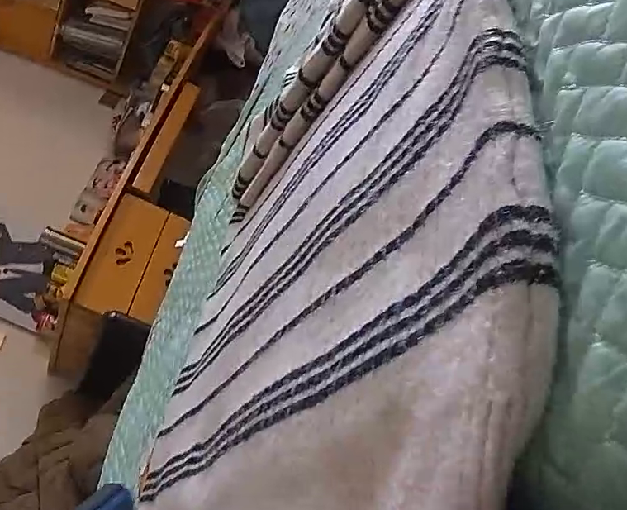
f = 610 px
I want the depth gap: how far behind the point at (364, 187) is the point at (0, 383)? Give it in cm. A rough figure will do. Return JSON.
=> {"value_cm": 158}
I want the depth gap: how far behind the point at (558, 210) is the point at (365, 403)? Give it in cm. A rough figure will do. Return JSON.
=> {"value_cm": 3}
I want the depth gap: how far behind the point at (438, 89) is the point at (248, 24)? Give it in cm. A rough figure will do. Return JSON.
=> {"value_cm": 216}
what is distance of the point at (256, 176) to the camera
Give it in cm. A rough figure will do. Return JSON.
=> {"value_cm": 53}
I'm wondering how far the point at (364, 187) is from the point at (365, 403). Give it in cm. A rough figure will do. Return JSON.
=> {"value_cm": 11}
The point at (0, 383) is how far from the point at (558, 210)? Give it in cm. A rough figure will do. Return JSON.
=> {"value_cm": 207}
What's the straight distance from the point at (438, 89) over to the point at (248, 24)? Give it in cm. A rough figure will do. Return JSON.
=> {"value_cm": 236}
